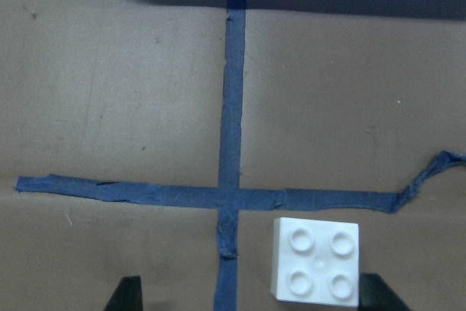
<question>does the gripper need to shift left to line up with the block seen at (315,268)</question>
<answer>no</answer>
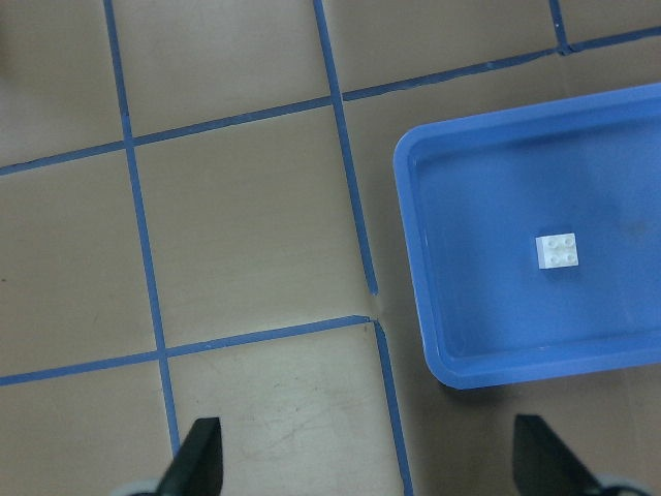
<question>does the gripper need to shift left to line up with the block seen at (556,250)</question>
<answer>no</answer>
